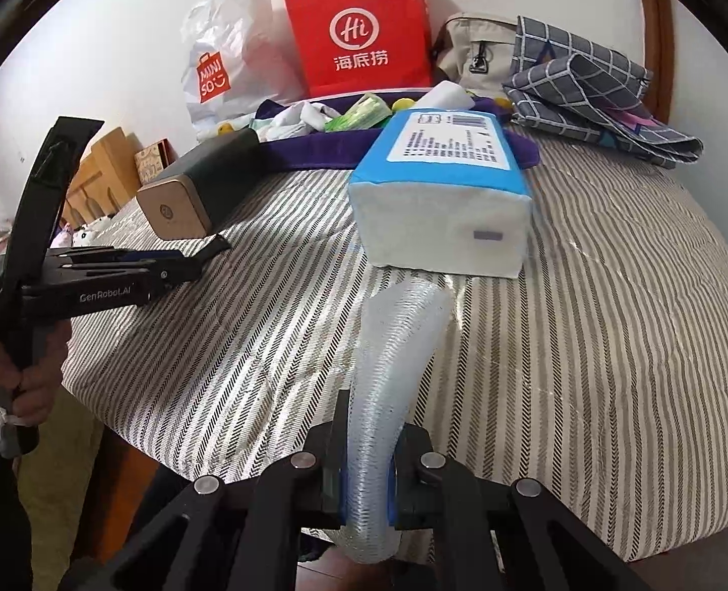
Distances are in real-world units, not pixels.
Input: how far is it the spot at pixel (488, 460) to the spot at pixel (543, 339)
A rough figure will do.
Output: About 67 mm
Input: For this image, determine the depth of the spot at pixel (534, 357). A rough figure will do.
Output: About 130 mm
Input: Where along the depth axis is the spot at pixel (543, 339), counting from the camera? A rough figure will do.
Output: About 136 mm
